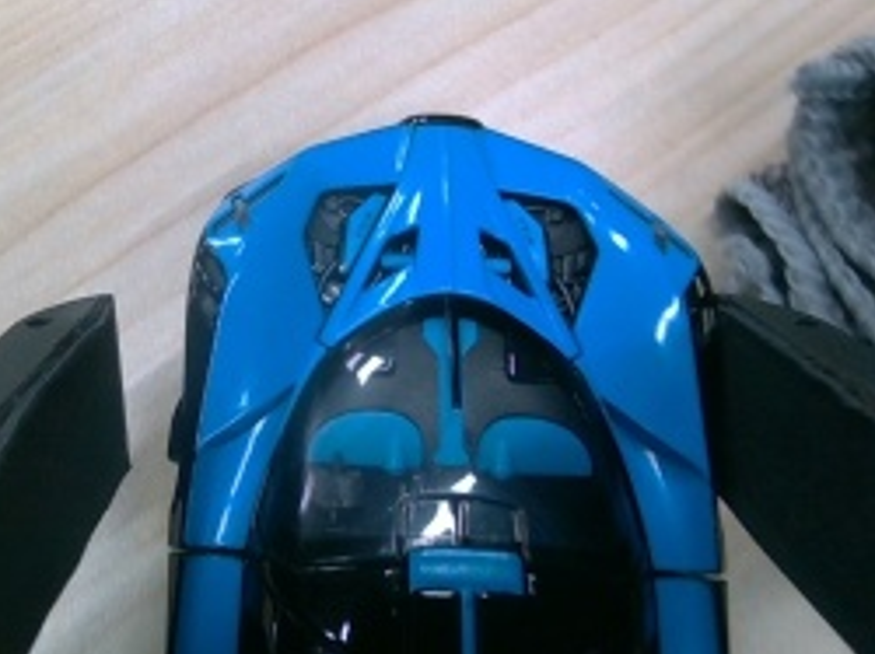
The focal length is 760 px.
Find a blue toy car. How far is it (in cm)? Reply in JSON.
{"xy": [449, 526], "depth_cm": 7.2}
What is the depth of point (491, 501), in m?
0.073
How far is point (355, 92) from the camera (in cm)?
13.3
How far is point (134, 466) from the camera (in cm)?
11.3
